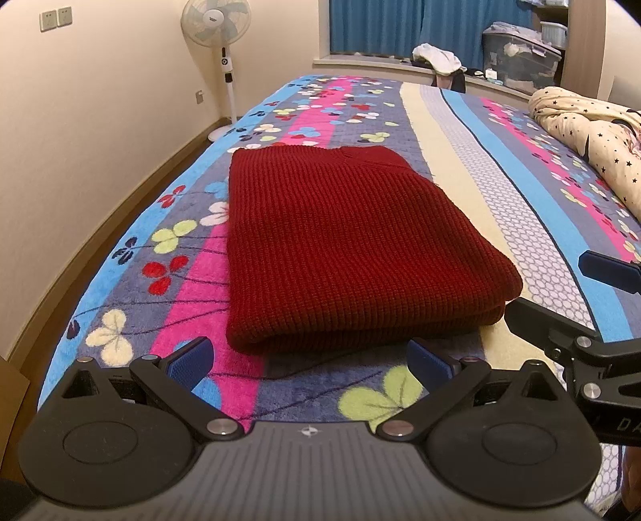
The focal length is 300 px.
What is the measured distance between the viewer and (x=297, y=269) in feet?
0.74

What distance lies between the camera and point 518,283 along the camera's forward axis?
0.21m

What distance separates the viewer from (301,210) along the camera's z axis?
261 millimetres

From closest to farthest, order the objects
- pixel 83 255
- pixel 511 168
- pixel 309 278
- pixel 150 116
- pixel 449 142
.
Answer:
1. pixel 309 278
2. pixel 511 168
3. pixel 449 142
4. pixel 83 255
5. pixel 150 116

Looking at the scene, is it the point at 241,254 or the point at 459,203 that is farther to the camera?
the point at 459,203

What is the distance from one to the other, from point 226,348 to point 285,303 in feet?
0.27

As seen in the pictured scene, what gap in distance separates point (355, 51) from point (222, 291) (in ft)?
8.69

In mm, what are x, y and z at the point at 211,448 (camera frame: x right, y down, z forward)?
(-21, 37, 51)

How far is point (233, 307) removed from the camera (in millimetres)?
220

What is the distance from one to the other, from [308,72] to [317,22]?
1.278 ft

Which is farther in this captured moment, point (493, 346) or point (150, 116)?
point (150, 116)

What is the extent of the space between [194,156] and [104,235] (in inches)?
33.50

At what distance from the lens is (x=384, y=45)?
1.97m

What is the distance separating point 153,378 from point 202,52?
2167 mm

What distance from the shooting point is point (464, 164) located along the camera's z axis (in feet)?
1.78

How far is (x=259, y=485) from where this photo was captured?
0.04m

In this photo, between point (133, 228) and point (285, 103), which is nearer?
point (133, 228)

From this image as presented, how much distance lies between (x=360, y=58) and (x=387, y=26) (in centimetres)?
49.5

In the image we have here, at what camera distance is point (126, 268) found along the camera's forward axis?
322mm

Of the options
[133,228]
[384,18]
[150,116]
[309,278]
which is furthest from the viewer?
[384,18]

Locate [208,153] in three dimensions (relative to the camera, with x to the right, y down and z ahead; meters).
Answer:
(-0.222, -0.244, 0.578)

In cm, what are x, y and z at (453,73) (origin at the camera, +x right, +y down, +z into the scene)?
(95.6, -131.3, 153.6)

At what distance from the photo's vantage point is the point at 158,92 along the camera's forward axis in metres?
1.30
